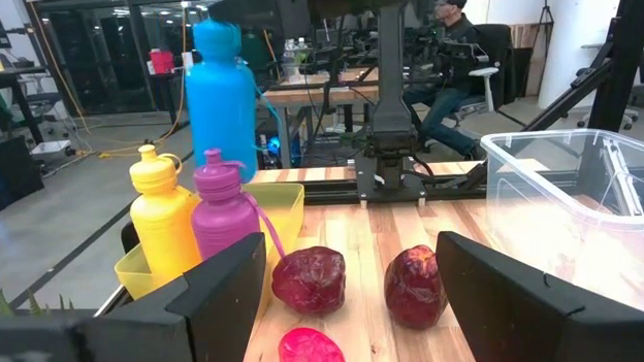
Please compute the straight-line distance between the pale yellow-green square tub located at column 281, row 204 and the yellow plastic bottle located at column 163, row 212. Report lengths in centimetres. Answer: 25.6 cm.
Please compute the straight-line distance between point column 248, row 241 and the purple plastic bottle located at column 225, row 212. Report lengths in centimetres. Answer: 26.9 cm.
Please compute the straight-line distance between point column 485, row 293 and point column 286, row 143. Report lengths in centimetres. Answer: 192.7 cm.
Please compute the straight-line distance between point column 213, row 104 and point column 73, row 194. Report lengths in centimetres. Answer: 334.9 cm.
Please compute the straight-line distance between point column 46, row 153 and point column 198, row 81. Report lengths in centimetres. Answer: 427.6 cm.
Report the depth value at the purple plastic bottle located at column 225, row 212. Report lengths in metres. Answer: 0.351 m.
